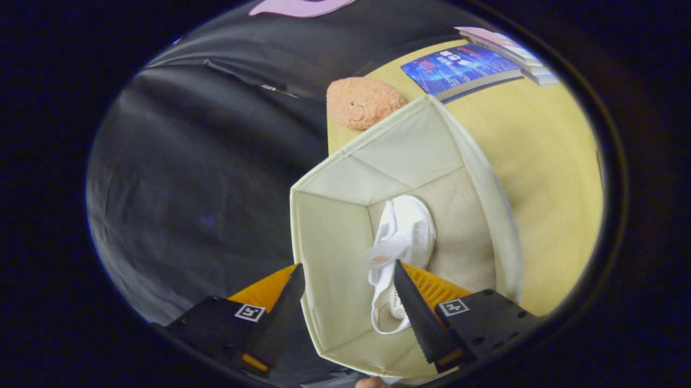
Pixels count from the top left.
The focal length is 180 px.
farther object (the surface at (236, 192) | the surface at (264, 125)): The surface at (264, 125)
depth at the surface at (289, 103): 54.1 centimeters
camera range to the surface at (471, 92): 20.8 centimeters
